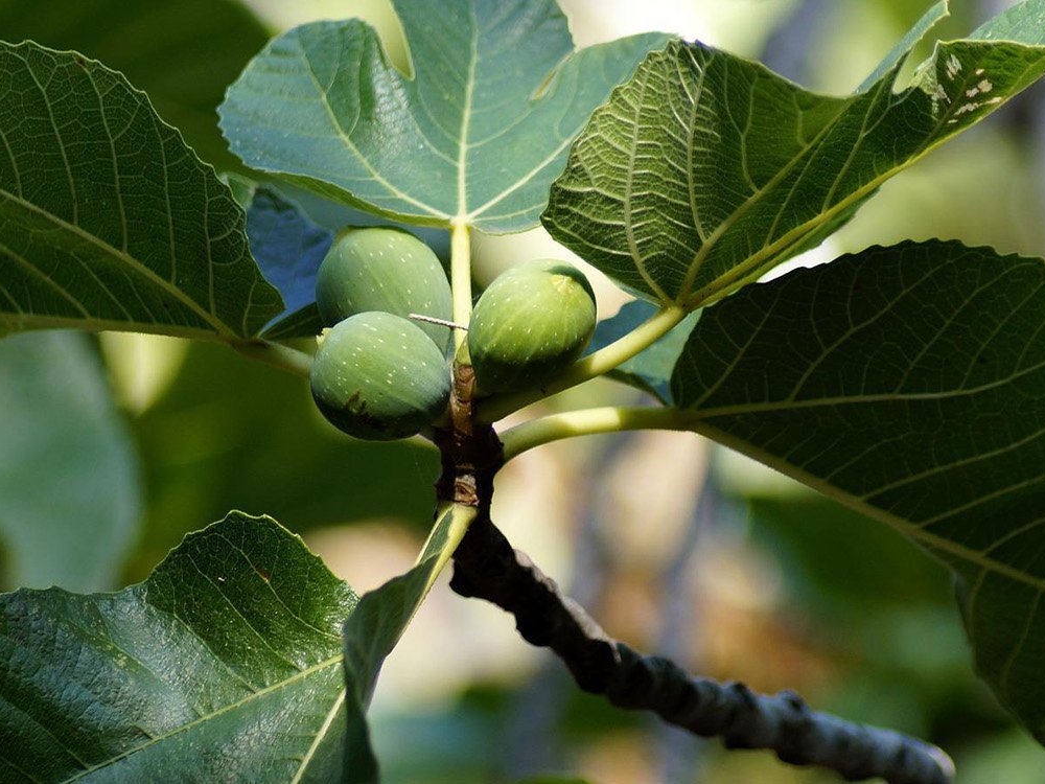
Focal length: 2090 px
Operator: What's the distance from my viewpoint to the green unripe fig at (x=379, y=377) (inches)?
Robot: approximately 20.1 inches
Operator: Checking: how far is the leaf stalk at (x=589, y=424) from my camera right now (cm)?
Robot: approximately 56.1 centimetres
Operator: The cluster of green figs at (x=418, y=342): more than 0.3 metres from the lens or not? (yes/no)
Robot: yes
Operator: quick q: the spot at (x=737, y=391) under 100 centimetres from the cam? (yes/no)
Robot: yes
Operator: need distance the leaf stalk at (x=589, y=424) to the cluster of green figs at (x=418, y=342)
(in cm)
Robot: approximately 6.4 centimetres
